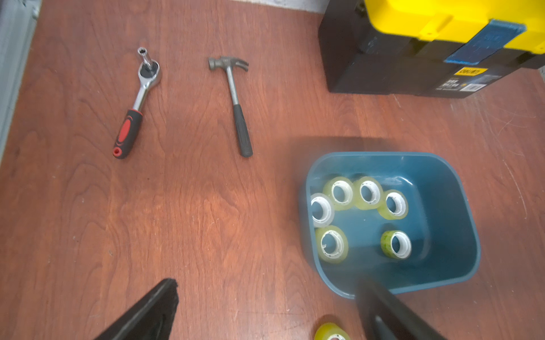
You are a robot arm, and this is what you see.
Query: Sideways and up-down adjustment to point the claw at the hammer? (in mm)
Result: 71 millimetres to the left / 100 millimetres up
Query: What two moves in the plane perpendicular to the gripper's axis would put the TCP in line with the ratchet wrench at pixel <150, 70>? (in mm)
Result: 180 millimetres to the left / 90 millimetres up
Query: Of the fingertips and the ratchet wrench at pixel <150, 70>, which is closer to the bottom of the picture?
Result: the fingertips
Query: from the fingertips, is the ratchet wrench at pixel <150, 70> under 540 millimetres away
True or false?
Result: true
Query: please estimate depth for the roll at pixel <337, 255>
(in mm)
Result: roughly 275 millimetres
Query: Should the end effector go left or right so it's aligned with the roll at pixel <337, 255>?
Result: right
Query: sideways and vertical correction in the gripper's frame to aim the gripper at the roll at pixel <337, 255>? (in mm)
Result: 100 millimetres to the right / 134 millimetres down
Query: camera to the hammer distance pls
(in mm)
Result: roughly 321 millimetres
